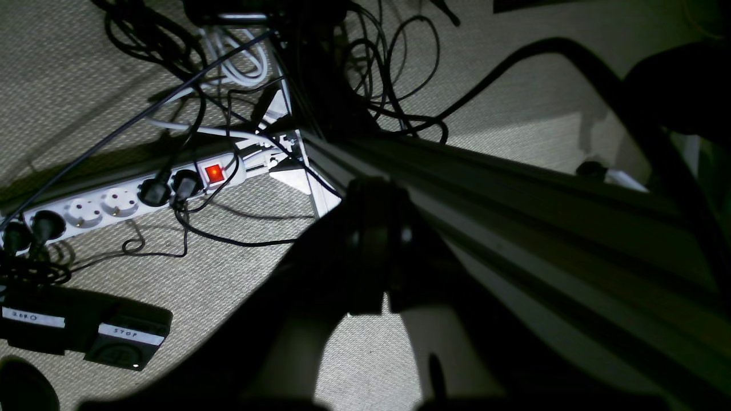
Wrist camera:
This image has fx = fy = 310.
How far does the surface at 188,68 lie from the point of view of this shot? 449mm
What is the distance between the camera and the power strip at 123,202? 450mm
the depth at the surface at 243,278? 650mm
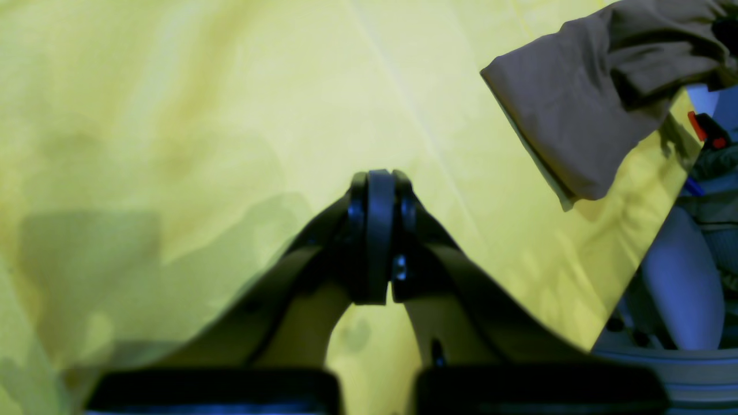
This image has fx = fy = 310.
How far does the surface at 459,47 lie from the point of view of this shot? 269mm
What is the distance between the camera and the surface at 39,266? 119mm
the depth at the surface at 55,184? 128mm
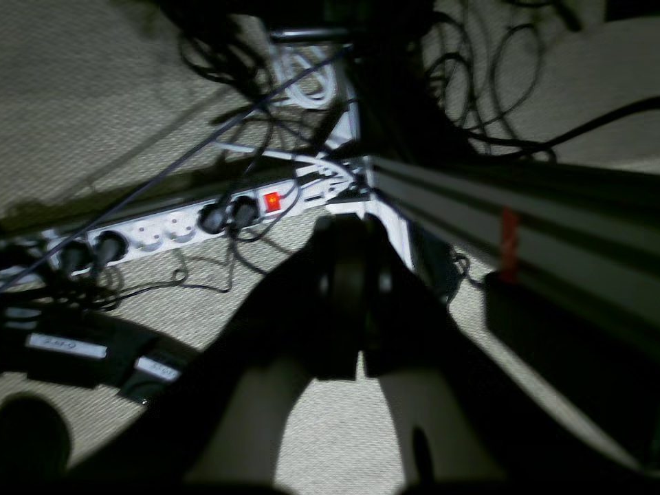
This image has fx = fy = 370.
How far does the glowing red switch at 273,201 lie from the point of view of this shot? 506mm
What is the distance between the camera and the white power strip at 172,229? 510mm
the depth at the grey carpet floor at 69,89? 476mm
